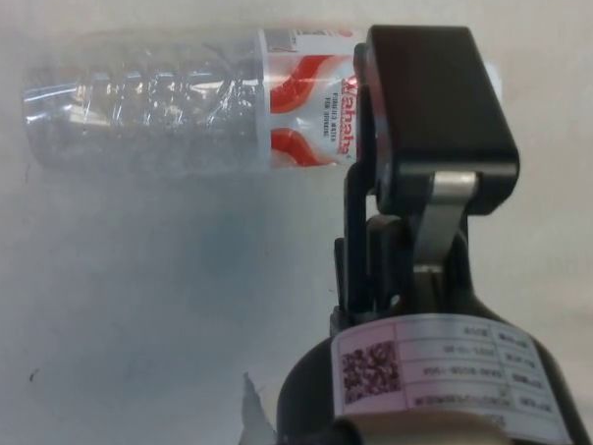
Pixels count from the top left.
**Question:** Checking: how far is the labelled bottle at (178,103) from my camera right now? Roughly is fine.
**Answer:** ~27 cm

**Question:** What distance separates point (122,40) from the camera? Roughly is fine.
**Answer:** ~30 cm

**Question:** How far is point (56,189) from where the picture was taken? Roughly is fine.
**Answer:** ~35 cm

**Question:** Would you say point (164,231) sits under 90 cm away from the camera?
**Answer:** Yes

